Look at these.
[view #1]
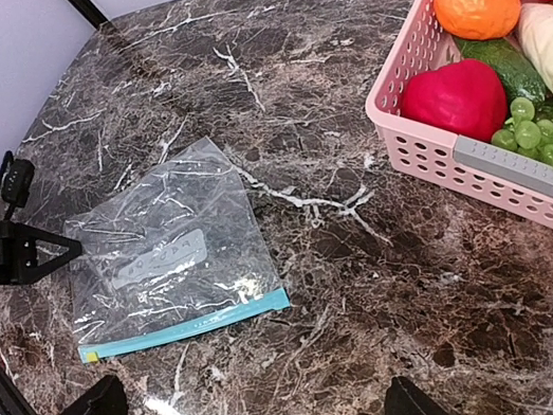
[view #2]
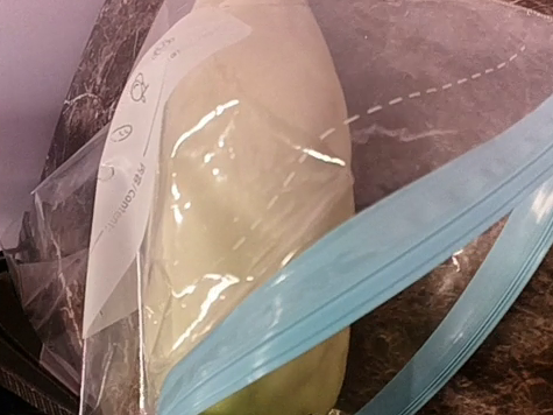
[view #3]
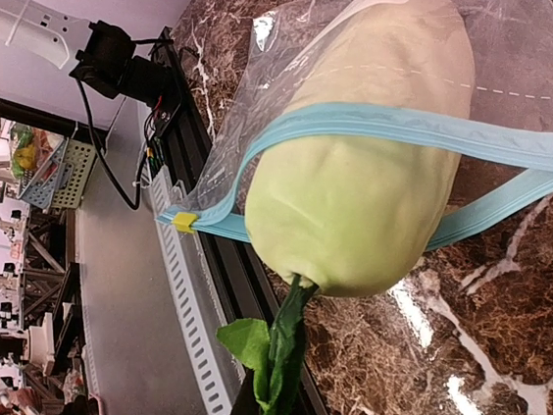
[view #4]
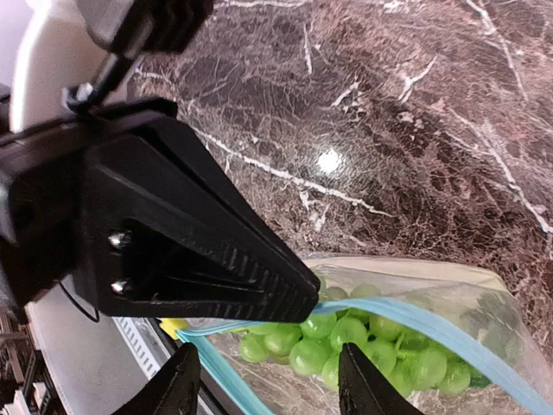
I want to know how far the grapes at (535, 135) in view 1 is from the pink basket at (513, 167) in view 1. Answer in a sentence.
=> I'd say 0.052 metres.
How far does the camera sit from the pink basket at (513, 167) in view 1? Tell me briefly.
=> Roughly 0.171 metres from the viewpoint.
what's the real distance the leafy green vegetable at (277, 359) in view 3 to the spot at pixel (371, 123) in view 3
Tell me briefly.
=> Somewhere around 0.065 metres.
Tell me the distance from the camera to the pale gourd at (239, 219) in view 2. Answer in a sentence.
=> The pale gourd at (239, 219) in view 2 sits about 0.101 metres away.
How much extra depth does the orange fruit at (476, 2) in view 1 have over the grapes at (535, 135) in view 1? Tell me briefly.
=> Roughly 0.029 metres.
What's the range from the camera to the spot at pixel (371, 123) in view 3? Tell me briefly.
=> Approximately 0.085 metres.
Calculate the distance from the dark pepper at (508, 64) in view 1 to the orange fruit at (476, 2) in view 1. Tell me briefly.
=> Roughly 0.055 metres.
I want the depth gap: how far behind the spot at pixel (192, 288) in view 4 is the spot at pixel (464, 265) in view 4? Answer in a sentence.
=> The spot at pixel (464, 265) in view 4 sits 0.114 metres further back.
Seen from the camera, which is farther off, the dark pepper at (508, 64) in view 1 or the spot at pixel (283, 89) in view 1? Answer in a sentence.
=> The spot at pixel (283, 89) in view 1 is the more distant one.
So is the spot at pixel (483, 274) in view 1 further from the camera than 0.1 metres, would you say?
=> yes
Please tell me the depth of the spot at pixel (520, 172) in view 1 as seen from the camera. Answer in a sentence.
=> I'd say 0.168 metres.
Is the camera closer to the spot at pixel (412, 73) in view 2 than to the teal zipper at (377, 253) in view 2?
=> no
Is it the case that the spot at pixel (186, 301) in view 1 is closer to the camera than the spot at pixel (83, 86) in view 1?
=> yes
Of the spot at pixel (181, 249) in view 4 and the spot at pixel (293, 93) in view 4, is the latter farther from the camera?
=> yes
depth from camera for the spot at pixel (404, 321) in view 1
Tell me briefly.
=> Approximately 0.238 metres.
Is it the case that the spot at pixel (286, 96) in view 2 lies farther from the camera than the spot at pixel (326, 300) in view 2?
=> yes
